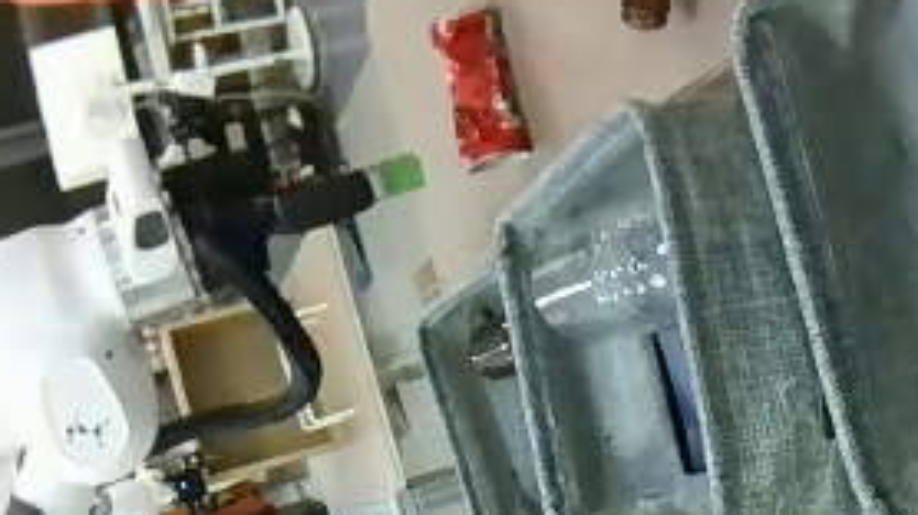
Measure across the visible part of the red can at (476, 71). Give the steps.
Physical size ≈ 11.7 cm
Edges: (462, 15), (498, 159)
Size in the image = √((498 − 462)² + (159 − 15)²) = 148 px
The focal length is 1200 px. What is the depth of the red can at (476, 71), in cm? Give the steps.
Distance = focal length × physical size / size in the image = 1200 × 11.7 / 148 = 94.9 cm
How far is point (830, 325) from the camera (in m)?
0.45
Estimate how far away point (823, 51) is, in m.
0.46
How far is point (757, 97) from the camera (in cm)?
44.9
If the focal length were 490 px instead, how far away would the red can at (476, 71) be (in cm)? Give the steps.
Distance = focal length × physical size / size in the image = 490 × 11.7 / 148 = 38.7 cm
